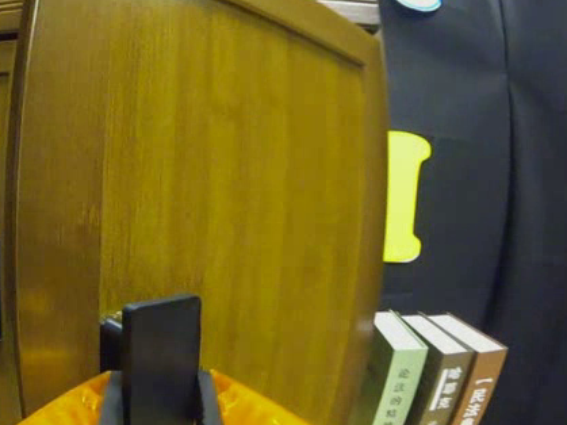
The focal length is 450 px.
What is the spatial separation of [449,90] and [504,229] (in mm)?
423

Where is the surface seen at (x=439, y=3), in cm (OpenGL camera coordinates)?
(44.5, 58.0, -96.3)

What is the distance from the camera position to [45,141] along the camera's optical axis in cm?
12.8

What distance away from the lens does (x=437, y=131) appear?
98.6cm

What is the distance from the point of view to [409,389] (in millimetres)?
476

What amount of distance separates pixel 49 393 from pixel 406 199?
936 millimetres

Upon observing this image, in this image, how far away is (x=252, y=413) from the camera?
0.114 m

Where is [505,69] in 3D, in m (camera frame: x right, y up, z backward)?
(0.639, 0.407, -1.031)

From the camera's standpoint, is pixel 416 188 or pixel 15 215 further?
pixel 416 188

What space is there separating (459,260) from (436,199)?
18.9cm

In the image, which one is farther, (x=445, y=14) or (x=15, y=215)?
(x=445, y=14)

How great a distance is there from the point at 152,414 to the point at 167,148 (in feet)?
0.393

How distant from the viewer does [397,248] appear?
3.263 feet

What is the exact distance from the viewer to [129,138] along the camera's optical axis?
0.524ft

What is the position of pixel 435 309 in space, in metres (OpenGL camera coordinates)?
(0.396, -0.274, -1.038)

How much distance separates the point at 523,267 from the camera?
3.267 feet

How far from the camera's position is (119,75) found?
0.152m

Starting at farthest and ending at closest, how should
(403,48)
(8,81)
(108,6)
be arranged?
(403,48) > (8,81) > (108,6)

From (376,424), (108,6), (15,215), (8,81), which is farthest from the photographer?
(376,424)

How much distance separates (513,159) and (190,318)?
3.691 feet

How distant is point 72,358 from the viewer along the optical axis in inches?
5.56

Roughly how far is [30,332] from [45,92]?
9.7 cm
